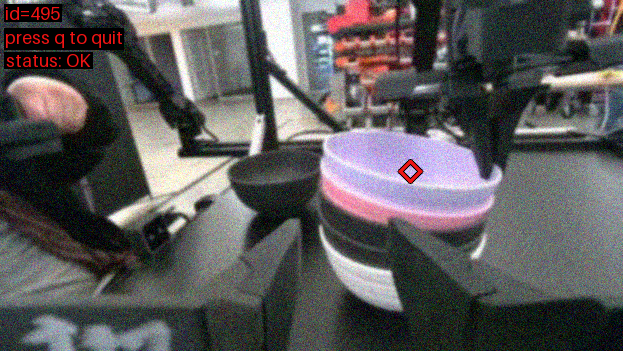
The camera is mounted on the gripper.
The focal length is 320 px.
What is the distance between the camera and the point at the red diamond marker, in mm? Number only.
324
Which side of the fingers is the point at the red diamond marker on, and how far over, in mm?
right by 89
